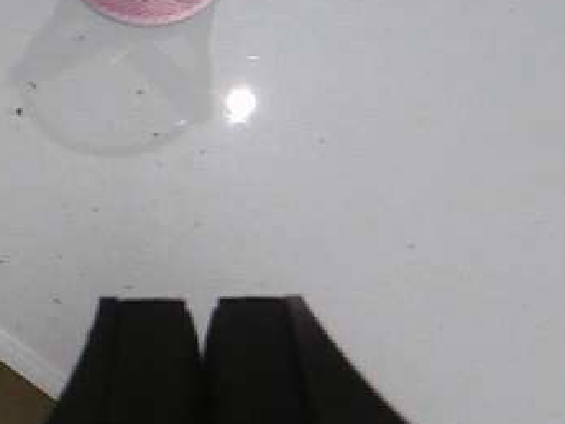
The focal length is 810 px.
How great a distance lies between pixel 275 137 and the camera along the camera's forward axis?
0.378 metres

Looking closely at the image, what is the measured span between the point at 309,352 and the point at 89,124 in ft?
0.947

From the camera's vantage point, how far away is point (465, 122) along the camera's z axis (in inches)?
15.64

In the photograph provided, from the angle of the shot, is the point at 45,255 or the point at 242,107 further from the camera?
the point at 242,107

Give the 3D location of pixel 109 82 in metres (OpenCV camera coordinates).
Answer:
(-0.083, -0.061, 0.377)

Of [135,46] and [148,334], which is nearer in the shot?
[148,334]

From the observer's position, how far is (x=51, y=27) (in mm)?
387

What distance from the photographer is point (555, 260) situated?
0.372m

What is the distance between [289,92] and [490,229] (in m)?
0.109

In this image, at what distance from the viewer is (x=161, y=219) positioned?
1.154 feet

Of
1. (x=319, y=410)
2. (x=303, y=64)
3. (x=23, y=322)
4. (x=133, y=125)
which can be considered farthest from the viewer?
(x=303, y=64)

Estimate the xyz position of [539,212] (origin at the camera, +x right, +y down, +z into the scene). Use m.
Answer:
(0.114, -0.001, 0.382)

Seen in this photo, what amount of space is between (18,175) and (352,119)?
0.158 metres

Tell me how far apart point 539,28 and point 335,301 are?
189 mm

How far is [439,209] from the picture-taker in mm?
375

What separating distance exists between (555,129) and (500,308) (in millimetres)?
99

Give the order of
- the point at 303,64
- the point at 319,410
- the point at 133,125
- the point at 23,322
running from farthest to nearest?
the point at 303,64 → the point at 133,125 → the point at 23,322 → the point at 319,410

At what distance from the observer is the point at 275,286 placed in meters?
0.347

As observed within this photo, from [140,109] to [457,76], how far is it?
0.157 metres

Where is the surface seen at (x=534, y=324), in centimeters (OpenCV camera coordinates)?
(10.3, 4.6, 35.8)

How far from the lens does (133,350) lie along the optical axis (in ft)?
0.321

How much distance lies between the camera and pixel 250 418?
0.091 metres
